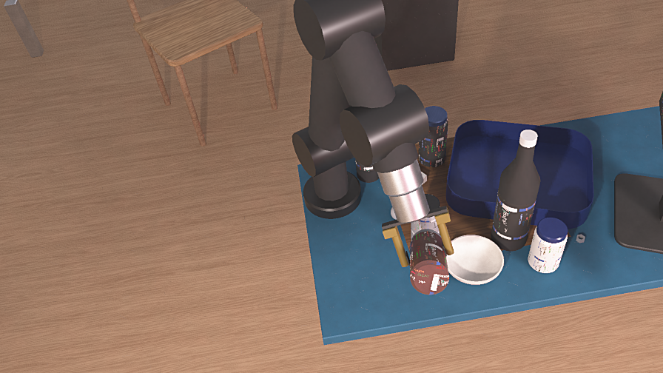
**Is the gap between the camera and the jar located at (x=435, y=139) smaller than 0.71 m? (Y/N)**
N

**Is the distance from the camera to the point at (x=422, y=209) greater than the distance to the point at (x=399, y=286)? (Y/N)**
N

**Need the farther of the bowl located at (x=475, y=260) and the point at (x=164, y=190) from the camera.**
the point at (x=164, y=190)

